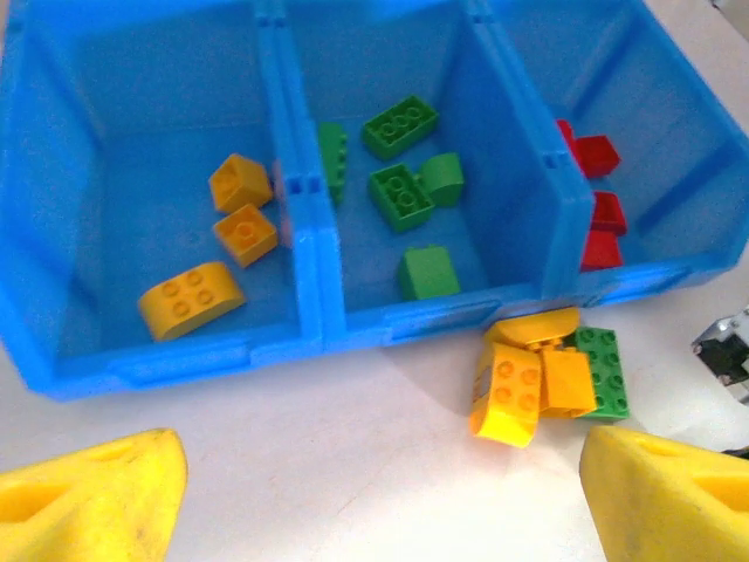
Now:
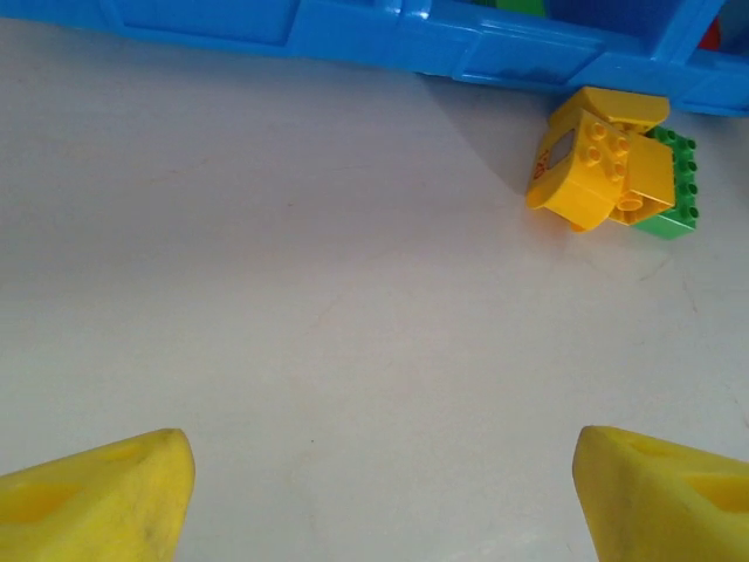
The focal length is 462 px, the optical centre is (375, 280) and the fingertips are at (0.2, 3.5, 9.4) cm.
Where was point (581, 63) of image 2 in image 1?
[486, 312]
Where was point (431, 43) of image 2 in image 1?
[355, 340]
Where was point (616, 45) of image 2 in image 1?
[509, 297]
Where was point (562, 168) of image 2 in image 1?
[484, 404]
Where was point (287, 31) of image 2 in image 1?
[248, 357]
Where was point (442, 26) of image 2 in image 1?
[359, 333]
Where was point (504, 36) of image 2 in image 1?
[411, 321]
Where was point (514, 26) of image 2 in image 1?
[418, 311]
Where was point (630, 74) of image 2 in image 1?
[531, 307]
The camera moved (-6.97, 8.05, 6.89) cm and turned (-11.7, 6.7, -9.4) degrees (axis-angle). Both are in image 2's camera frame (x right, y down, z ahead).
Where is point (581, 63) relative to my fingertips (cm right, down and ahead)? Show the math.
Same point in image 1: (486, 312)
Lens distortion: small
Without the rotation = (486, 312) rotated by (11.7, -6.7, 9.4) degrees = (432, 231)
Shift in y = 231 - 63 = 168 px
Pixels from centre = 231 - 280 = -49 px
Depth = (focal length * move down - pixels from centre * move ahead) / shift = (462 * 8.05 - (-49) * 6.89) / 168 = (3719.1 - (-337.61)) / 168 = 4056.71 / 168 = 24.1 cm
Right of the camera ≈ 10.9 cm
Down from the camera ≈ -11.5 cm
Offset = (right, down, depth) - fingertips = (10.9, -11.5, 24.1) - (0.2, 3.5, 9.4) = (10.7, -15.0, 14.7) cm
Would closing now pinch that exact spot? no
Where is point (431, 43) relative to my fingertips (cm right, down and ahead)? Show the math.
Same point in image 1: (355, 340)
Lens distortion: small
Without the rotation = (355, 340) rotated by (11.7, -6.7, 9.4) degrees = (299, 237)
Shift in y = 237 - 43 = 194 px
Pixels from centre = 237 - 280 = -43 px
Depth = (focal length * move down - pixels from centre * move ahead) / shift = (462 * 8.05 - (-43) * 6.89) / 194 = (3719.1 - (-296.27)) / 194 = 4015.37 / 194 = 20.7 cm
Right of the camera = (x - centre x) * depth / focal length = (431 - 375) * 20.7 / 462 = 2.5 cm
Down from the camera = (y - centre y) * depth / focal length = (43 - 280) * 20.7 / 462 = -10.6 cm
Offset = (right, down, depth) - fingertips = (2.5, -10.6, 20.7) - (0.2, 3.5, 9.4) = (2.3, -14.1, 11.3) cm
Would closing now pinch that exact spot? no
